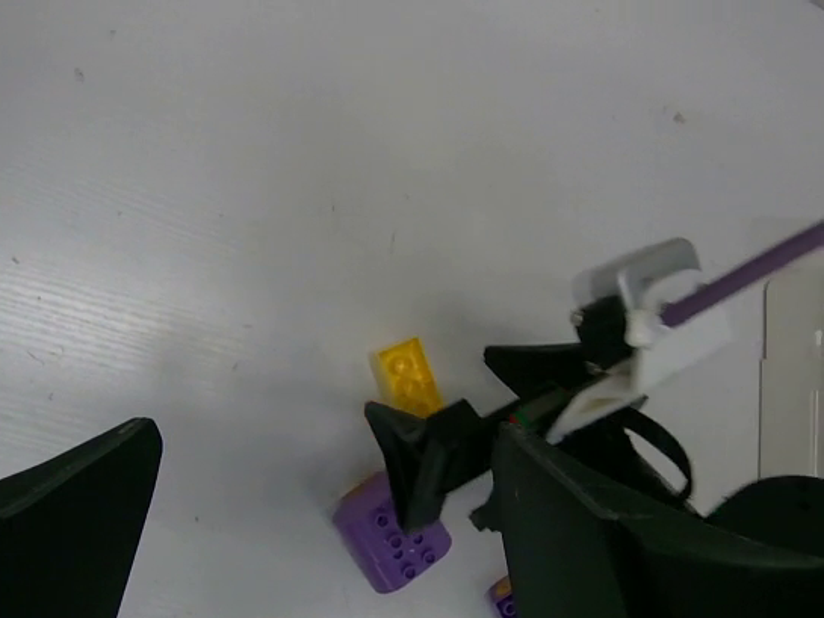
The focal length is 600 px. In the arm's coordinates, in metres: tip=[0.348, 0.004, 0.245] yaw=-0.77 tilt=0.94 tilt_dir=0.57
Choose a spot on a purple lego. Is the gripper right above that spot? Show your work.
Purple lego: pixel (392, 558)
Going straight down, the gripper lands at: (225, 401)
Offset right in the picture ≈ 0.095 m
Offset up in the picture ≈ -0.093 m
Picture right, in the arm's axes = (cos(yaw), sin(yaw)) = (cos(-0.77), sin(-0.77)) = (0.718, -0.696)
Picture up, in the arm's axes = (-sin(yaw), cos(yaw)) = (0.696, 0.718)
Move = offset right × picture right + offset up × picture up = 0.095 × (0.718, -0.696) + (-0.093) × (0.696, 0.718) = (0.003, -0.133) m
Target = tip + move = (0.348, 0.004) + (0.003, -0.133) = (0.351, -0.129) m
Distance to move = √(0.003² + (-0.133)²) = 0.133 m
Lined up (within 0.02 m)? 0.133 ≥ 0.02, so no
